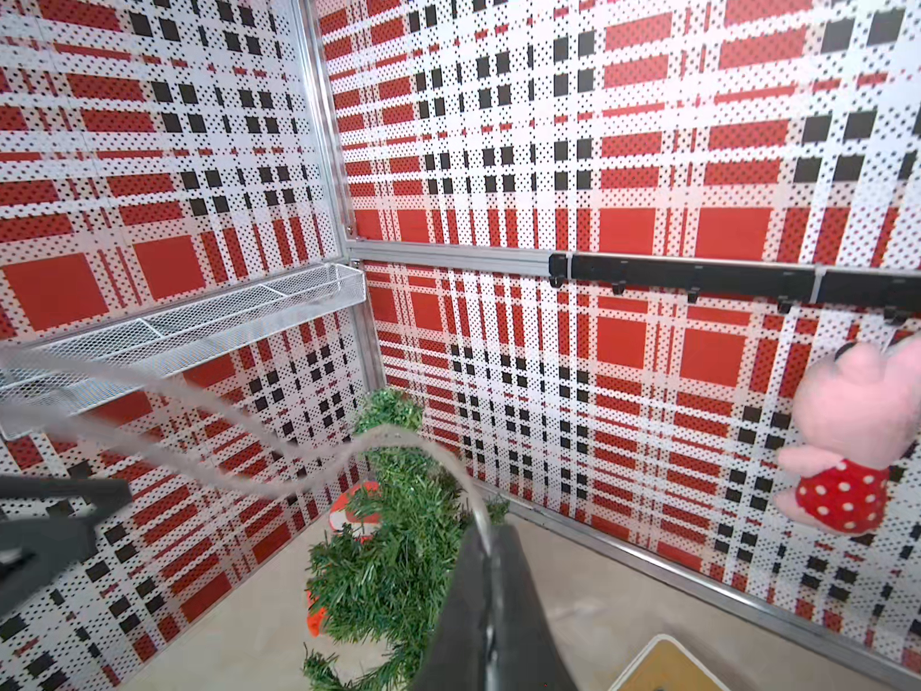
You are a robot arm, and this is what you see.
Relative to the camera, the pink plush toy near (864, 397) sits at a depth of 0.347 meters.
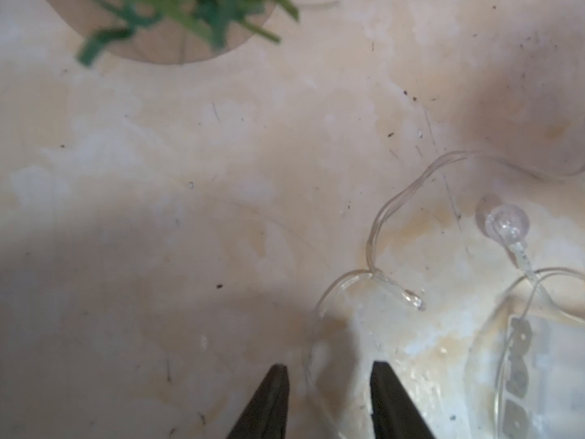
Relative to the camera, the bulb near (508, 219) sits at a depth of 0.130 meters.
